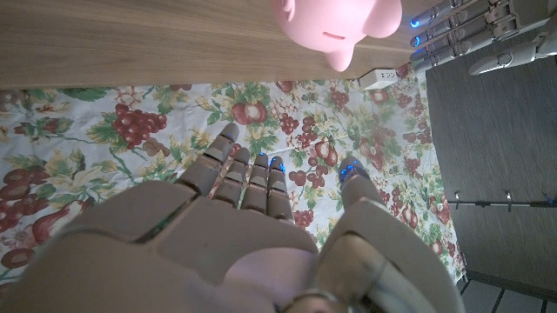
Would you say the fruit-print backdrop at (130, 130) or the spot at (330, 120) is farther from the camera? Answer in JSON.
Answer:
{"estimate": "spot at (330, 120)"}
Depth reading at the spot at (136, 29)? Measure in inches. Answer in JSON.
Answer:
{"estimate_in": 10.7}
How far away does the spot at (267, 60) sit from the point where this was shot? Measure in inches. Answer in JSON.
Answer:
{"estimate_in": 17.4}
Can you tell how far the spot at (401, 151) is from the camera? Measure in inches. Answer in JSON.
Answer:
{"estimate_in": 31.0}
